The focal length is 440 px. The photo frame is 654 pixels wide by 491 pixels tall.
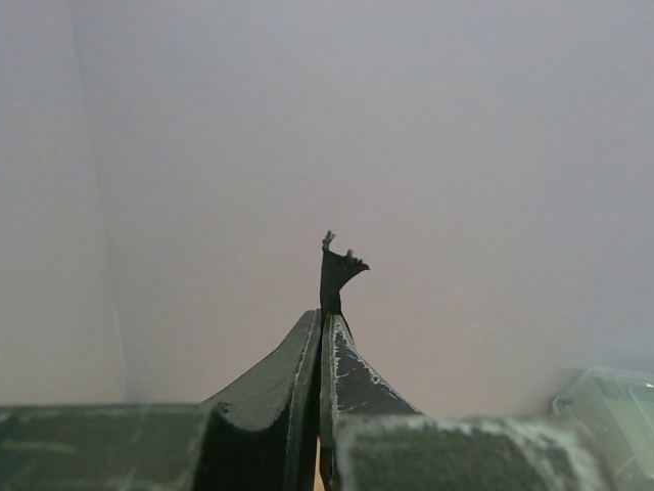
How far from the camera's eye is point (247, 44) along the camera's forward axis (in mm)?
460

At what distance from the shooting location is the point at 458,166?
0.527 m

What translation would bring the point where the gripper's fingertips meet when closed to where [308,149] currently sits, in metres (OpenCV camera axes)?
(-0.021, -0.137, 0.371)

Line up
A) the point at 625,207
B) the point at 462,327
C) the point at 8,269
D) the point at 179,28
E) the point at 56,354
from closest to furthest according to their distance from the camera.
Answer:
the point at 8,269, the point at 179,28, the point at 56,354, the point at 625,207, the point at 462,327

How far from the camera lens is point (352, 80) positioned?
47.8 cm

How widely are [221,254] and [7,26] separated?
323 mm

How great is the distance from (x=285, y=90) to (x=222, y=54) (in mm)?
74

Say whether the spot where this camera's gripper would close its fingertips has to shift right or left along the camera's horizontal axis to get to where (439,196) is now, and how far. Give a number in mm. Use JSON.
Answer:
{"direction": "right", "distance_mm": 143}

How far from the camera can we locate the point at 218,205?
559 millimetres

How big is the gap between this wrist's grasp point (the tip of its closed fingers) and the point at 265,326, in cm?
53.6

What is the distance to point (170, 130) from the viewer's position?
509 mm

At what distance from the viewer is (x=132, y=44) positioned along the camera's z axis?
0.461m

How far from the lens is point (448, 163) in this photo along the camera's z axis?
52.5 centimetres

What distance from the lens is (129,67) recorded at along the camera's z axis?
0.473 meters

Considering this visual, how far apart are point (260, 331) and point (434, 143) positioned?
374 millimetres

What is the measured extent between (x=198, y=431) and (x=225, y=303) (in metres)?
0.629

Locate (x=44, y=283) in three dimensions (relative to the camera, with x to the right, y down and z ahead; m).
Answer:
(-0.286, 0.039, 0.456)

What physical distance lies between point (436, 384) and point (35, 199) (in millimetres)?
613

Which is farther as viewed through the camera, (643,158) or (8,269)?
(643,158)

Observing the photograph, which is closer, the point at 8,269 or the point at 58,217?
the point at 8,269

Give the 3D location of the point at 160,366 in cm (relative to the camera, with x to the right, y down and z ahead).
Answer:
(-26.6, 19.4, 71.6)

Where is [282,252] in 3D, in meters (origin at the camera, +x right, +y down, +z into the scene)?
(-0.059, 0.009, 0.596)

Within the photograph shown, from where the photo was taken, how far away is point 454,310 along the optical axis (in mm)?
641

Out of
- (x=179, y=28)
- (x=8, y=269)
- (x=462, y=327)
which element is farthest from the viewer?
(x=462, y=327)

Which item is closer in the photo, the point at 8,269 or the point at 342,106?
the point at 8,269

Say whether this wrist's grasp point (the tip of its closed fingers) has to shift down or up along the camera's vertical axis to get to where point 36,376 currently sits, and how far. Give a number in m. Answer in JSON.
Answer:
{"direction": "down", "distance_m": 0.110}

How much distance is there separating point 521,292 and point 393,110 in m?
0.325
